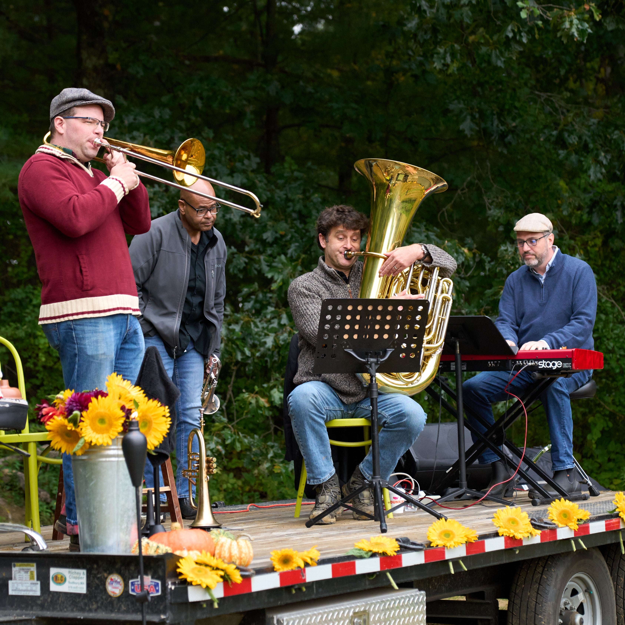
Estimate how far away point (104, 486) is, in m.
4.84
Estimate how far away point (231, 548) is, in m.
4.53
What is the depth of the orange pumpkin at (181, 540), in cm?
456.2
